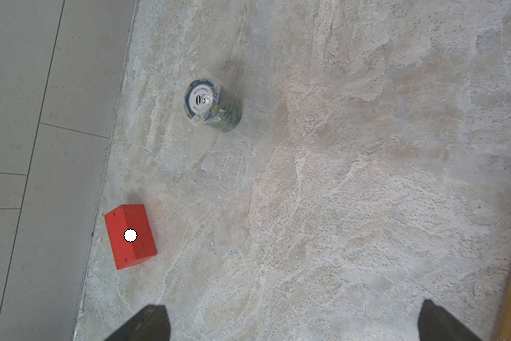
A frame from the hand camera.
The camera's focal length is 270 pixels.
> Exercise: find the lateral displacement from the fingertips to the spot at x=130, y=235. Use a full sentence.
Lining my fingers up with the spot at x=130, y=235 takes a sideways move of 6.7 inches to the left.
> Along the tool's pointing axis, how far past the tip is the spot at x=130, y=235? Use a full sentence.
Counting only the direction the gripper points, the spot at x=130, y=235 is ahead of the jaw tips by 6.1 inches.
